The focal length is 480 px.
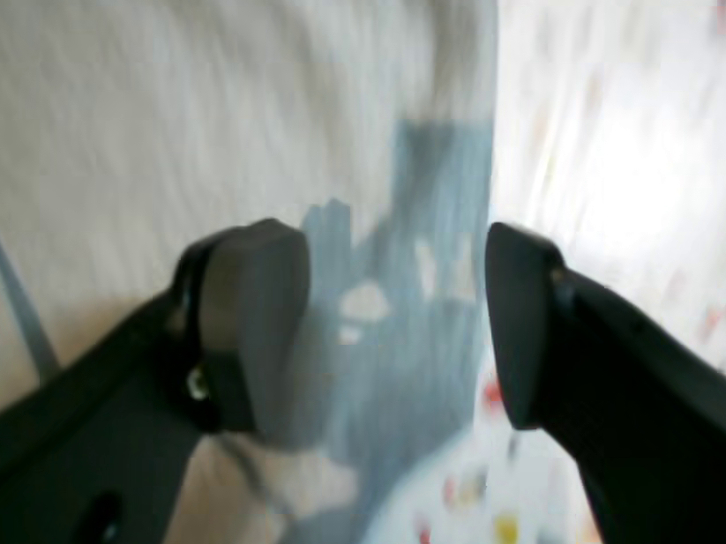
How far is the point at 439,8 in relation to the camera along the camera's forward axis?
0.18 m

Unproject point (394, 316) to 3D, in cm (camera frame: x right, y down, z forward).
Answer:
(1.2, 1.7, 18.1)

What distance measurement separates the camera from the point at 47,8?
159 mm

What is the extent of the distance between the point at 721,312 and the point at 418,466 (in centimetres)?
14.3

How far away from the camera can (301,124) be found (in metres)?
0.18

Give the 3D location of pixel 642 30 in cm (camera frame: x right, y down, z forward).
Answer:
(11.3, -9.8, 19.0)

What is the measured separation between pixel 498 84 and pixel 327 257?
0.304ft

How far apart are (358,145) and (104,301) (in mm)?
104

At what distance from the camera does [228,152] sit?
0.568 feet

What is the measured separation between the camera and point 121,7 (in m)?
0.16

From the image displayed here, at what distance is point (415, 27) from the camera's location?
17.8 cm

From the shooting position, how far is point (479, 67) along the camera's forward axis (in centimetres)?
18.1

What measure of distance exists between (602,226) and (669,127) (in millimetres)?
50

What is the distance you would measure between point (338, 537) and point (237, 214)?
0.410 feet

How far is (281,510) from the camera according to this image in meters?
0.18

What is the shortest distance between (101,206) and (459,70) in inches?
5.38

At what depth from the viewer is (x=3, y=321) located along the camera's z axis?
0.530 ft

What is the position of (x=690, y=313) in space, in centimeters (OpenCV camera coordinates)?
(13.7, 1.7, 19.7)
